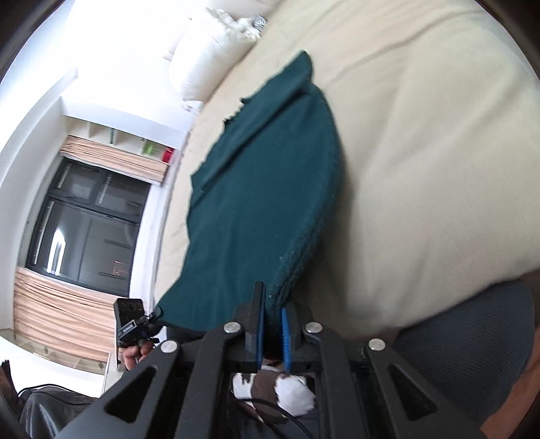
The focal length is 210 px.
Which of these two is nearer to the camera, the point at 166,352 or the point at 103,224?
the point at 166,352

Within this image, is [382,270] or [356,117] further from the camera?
[356,117]

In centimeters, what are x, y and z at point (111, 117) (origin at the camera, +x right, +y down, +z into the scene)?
(-175.7, -126.1, 149.2)

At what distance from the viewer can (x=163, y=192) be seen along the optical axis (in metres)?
2.310

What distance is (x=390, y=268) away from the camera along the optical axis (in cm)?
12.1

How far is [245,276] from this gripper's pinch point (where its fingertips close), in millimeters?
137

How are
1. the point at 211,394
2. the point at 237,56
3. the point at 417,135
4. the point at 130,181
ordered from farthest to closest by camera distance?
1. the point at 130,181
2. the point at 237,56
3. the point at 417,135
4. the point at 211,394

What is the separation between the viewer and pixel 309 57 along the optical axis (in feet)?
0.909

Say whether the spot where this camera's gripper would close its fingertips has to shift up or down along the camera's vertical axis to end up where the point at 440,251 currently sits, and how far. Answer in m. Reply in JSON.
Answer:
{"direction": "up", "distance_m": 0.025}

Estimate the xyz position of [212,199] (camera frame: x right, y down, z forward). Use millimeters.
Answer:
(-129, -72, 439)

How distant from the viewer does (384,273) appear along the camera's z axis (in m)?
0.124

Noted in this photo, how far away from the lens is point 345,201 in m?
0.166

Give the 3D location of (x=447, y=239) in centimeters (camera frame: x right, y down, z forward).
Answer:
(10.6, 0.5, 9.1)

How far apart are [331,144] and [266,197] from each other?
0.116m

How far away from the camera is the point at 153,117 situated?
66.85 inches

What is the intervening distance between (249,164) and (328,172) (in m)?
0.188

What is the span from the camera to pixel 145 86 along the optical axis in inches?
59.76

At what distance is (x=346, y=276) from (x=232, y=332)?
103 mm

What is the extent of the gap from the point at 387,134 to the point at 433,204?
77 millimetres

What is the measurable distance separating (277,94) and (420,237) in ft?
1.099

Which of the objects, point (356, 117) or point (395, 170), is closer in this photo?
point (395, 170)

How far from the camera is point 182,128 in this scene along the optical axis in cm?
193.6

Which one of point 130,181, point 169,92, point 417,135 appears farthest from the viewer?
point 130,181

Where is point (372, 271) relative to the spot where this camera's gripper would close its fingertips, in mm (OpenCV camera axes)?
(70, -9, 3)

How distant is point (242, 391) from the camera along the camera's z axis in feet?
1.021

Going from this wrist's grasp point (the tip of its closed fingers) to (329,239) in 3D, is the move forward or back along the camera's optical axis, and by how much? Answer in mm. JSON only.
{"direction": "forward", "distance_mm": 41}

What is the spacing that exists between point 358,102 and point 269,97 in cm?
22.7
